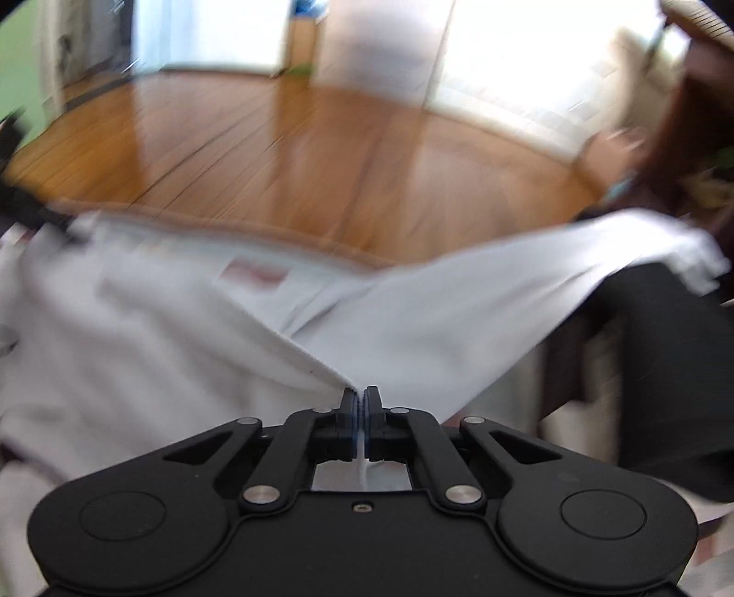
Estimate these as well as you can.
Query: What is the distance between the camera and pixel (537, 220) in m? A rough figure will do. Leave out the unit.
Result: 0.61
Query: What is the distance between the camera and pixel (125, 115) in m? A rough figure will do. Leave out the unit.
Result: 0.72
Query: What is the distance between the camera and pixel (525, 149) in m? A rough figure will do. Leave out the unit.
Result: 0.97
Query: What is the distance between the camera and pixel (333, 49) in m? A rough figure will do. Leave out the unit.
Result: 0.98
